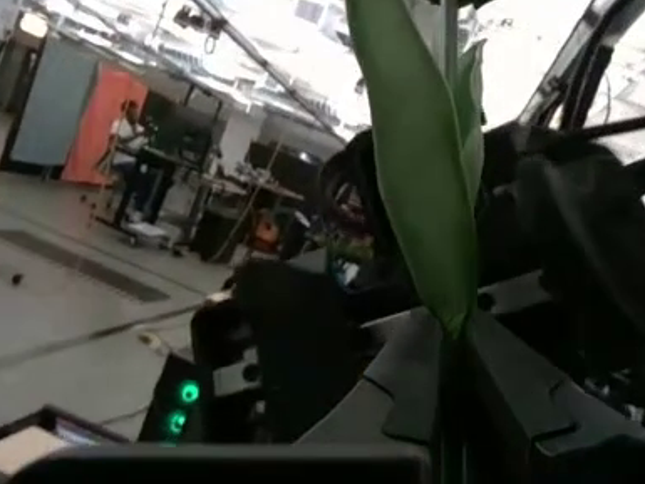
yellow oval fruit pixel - No yellow oval fruit in this image
lens-to-spot at <123, 347> distance - 3.2 m
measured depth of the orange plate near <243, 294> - Not found
